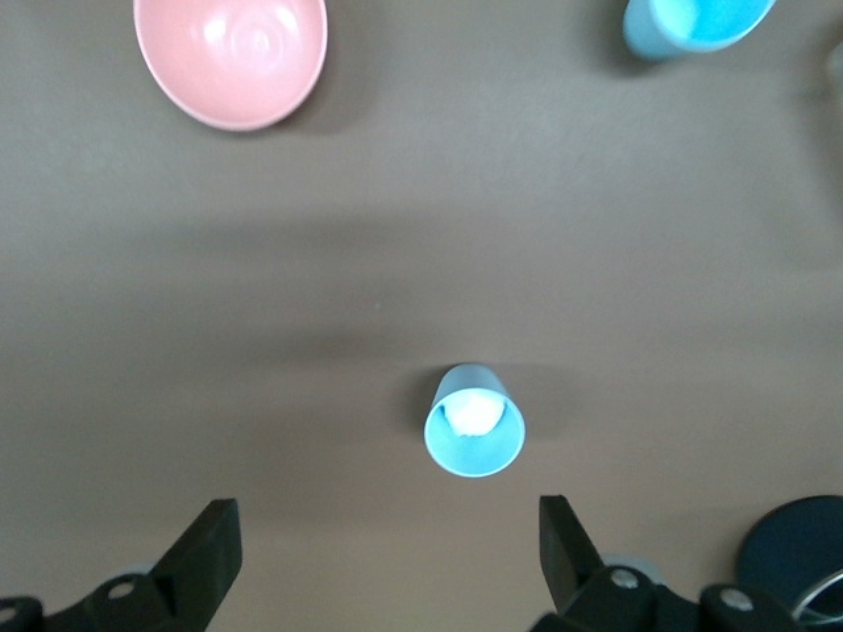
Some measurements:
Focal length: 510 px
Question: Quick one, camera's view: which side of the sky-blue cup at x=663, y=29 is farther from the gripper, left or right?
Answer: right

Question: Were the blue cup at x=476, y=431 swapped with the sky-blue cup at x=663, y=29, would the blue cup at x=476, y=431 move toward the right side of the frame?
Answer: yes

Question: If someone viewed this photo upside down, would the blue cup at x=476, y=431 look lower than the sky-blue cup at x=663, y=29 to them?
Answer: no

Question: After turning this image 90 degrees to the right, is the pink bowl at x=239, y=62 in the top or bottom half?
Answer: top

